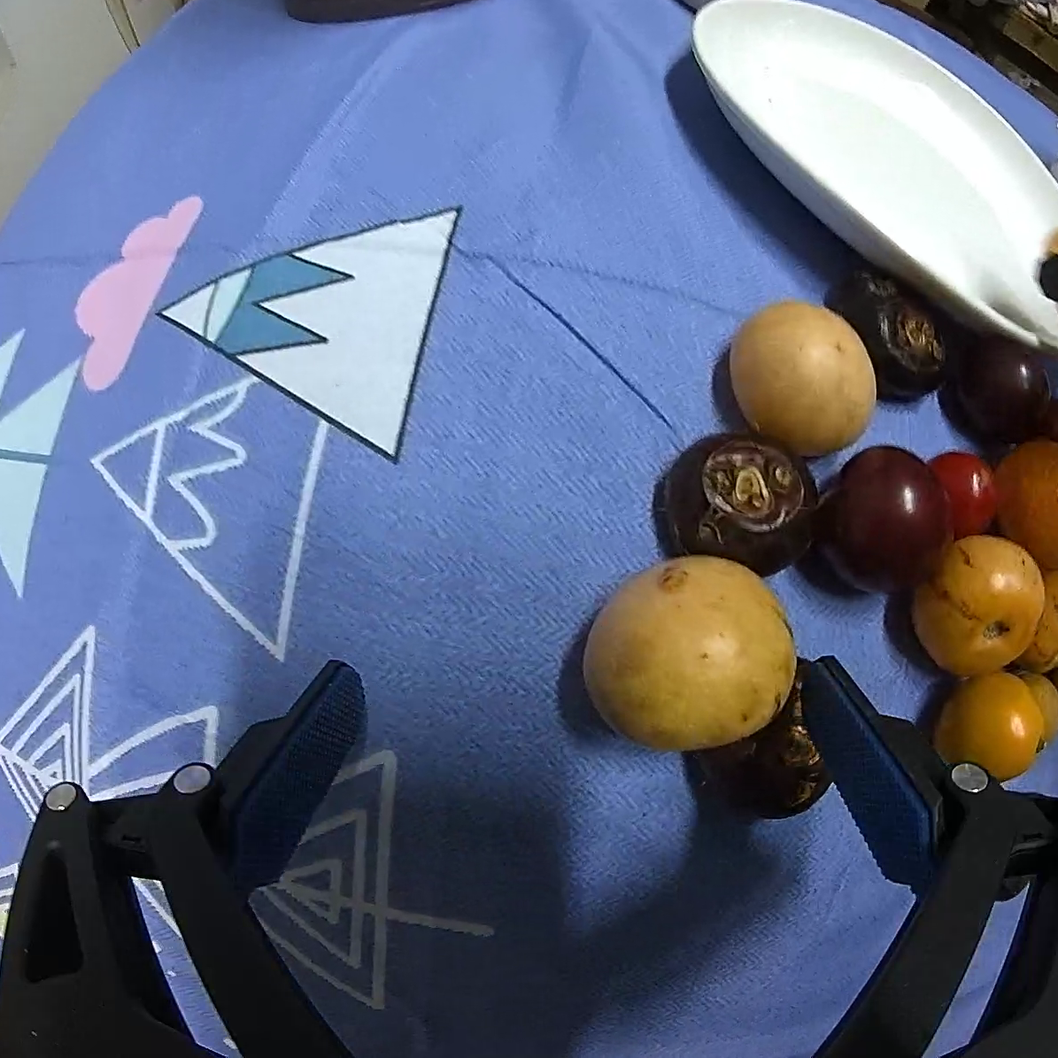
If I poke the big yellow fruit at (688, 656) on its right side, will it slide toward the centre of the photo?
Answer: Yes.
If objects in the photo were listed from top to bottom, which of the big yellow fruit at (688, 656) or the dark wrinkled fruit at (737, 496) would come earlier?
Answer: The dark wrinkled fruit.
